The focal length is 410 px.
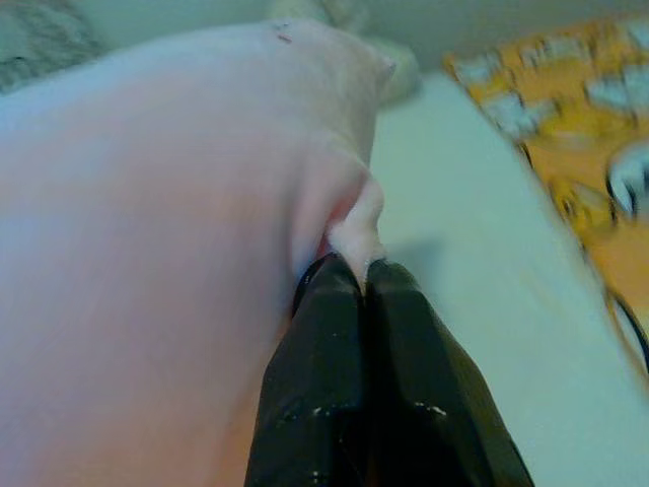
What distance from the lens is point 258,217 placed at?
0.319 ft

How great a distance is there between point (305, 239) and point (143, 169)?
0.142 ft

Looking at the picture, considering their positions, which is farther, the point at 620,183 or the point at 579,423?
the point at 620,183

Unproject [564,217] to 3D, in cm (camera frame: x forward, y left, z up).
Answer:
(44.5, -26.0, 2.5)

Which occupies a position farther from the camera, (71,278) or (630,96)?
(630,96)

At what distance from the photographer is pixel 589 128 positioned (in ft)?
1.884

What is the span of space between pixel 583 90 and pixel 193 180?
76.9 centimetres

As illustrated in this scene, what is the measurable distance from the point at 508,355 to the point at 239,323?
0.307 meters

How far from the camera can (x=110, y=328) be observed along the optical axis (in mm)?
77

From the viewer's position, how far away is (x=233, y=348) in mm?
82

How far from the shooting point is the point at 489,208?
0.502m

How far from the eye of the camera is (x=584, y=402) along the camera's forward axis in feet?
0.941

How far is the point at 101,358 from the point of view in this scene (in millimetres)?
73

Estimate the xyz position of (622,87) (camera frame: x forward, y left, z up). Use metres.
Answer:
(0.646, -0.469, 0.241)

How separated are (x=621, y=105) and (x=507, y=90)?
0.660 feet

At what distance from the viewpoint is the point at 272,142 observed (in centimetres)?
11.5

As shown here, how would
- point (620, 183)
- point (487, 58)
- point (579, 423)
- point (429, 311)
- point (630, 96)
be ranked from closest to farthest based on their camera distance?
point (429, 311)
point (579, 423)
point (620, 183)
point (630, 96)
point (487, 58)

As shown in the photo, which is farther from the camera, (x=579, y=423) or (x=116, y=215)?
(x=579, y=423)

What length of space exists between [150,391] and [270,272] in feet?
0.110

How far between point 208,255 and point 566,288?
0.373 metres

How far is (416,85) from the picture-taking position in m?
0.886

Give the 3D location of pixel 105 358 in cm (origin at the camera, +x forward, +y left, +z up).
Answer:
(7.4, 3.9, -2.1)

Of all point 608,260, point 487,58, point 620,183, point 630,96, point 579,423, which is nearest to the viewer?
point 579,423
